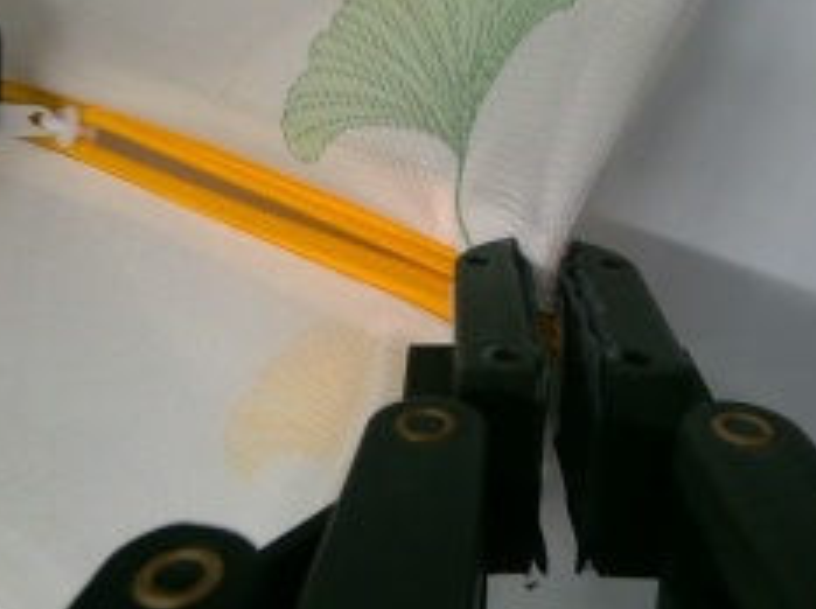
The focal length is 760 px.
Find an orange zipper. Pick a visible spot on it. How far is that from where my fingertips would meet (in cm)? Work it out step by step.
Where the fingertips would meet: at (521, 289), depth ≈ 11.2 cm
Orange zipper: at (250, 197), depth ≈ 14.6 cm
Forward = object depth - fingertip depth = 14.6 - 11.2 = 3.4 cm
Right of the fingertips ≈ -4.9 cm
Down from the fingertips ≈ -1.6 cm
Distance = √(forward² + right² + down²) = √(3.4² + (-4.9)² + (-1.6)²) = 6.2 cm
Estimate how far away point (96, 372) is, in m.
0.150
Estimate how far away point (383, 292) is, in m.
0.115
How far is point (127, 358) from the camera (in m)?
0.148
